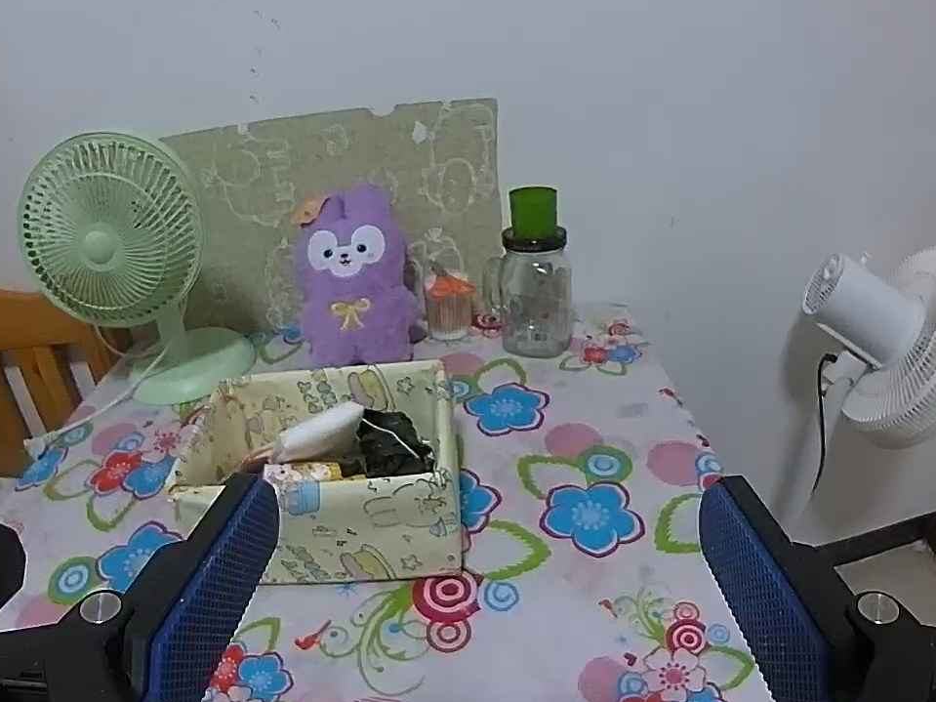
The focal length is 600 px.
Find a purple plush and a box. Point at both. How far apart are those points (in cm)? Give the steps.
Purple plush: at (358, 309), depth ≈ 66.5 cm
Box: at (396, 526), depth ≈ 37.4 cm
Gap in the image plane ≈ 16.9 cm
Depth gap = 66.5 − 37.4 = 29.1 cm
Distance = √(gap in the image plane² + depth gap²) = √(16.9² + 29.1²) = 33.7 cm
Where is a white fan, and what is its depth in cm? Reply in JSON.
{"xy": [917, 336], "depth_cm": 63.5}
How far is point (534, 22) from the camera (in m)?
0.67
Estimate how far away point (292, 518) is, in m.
0.36
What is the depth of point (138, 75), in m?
0.65
